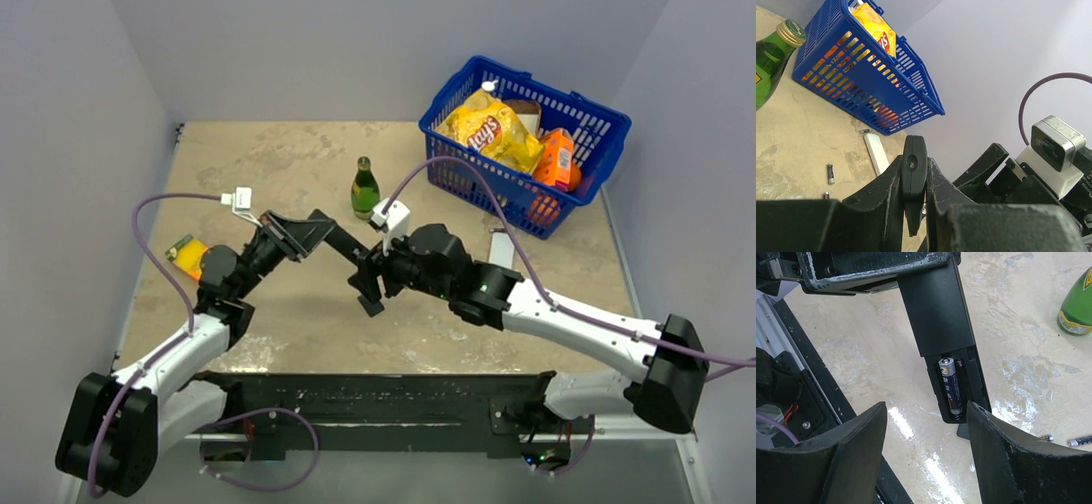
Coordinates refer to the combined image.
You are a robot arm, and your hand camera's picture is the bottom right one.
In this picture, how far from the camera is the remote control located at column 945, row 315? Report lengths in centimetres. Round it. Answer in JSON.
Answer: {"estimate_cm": 13}
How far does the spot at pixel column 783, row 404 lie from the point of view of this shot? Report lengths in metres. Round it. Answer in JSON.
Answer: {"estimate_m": 0.38}
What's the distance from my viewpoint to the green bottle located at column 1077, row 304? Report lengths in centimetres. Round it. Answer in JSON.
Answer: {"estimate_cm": 28}
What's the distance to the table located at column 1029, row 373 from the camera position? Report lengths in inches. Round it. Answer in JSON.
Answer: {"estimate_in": 13}
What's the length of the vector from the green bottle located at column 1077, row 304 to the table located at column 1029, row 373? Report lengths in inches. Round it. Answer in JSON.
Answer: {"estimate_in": 5}
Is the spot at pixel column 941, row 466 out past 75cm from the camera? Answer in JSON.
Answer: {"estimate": false}
